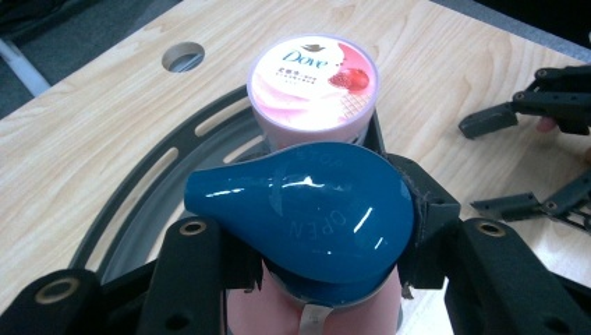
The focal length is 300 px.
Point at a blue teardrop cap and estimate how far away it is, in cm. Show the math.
Position in the image: (307, 210)
Endpoints: (264, 256), (352, 145)
Size in the image = √((352 − 264)² + (256 − 145)²) = 142 px
Actual size ≈ 3.7 cm
Distance from the camera = focal length × actual size ÷ size in the image = 300 × 3.7 ÷ 142 = 7.8 cm
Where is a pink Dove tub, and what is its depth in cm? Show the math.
Position in the image: (314, 84)
Endpoints: (250, 95), (376, 86)
Size in the image = √((376 − 250)² + (95 − 86)²) = 126 px
Actual size ≈ 9.0 cm
Distance from the camera = focal length × actual size ÷ size in the image = 300 × 9.0 ÷ 126 = 21.4 cm
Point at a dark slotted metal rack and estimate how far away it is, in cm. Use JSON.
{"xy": [140, 189], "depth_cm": 25.5}
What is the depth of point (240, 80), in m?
0.323
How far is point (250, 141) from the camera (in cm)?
28.3
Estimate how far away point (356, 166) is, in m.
0.078
